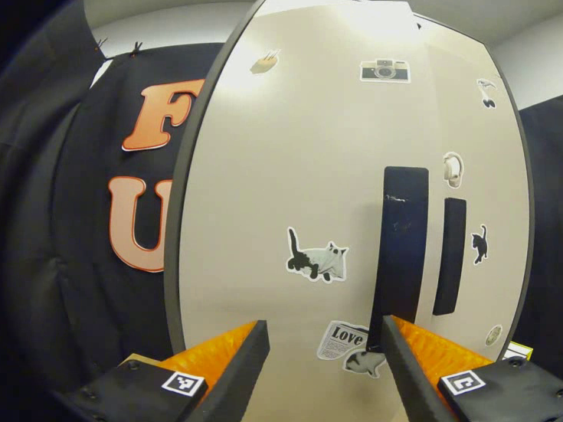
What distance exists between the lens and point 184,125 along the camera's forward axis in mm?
815

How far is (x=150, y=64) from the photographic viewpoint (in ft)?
2.792

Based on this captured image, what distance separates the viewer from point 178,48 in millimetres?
882

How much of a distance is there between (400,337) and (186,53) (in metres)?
1.323

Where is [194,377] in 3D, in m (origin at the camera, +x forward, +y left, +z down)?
(0.076, 0.041, 0.078)

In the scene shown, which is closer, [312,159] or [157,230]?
[312,159]

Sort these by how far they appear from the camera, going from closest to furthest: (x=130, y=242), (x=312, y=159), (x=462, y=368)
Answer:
1. (x=462, y=368)
2. (x=312, y=159)
3. (x=130, y=242)

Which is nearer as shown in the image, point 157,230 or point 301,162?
point 301,162

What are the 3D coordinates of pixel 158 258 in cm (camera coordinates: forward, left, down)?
(73.3, 41.7, 17.4)

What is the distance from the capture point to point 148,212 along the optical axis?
747mm

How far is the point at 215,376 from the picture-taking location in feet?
0.267

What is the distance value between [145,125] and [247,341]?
3.133 ft

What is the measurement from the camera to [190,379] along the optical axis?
0.237 ft

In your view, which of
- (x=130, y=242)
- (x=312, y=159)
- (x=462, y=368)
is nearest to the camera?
(x=462, y=368)

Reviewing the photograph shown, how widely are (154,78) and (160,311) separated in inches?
41.64

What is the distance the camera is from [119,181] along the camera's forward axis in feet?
2.438

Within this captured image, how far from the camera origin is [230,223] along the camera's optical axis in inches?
9.52

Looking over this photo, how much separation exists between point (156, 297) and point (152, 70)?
107.1 cm

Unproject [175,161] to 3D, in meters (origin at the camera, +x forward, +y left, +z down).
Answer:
(0.786, 0.377, -0.192)

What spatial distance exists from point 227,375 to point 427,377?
0.085 meters

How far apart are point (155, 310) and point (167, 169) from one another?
1.817 ft

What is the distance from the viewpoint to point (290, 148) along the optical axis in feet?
0.804

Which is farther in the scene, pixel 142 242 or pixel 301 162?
pixel 142 242
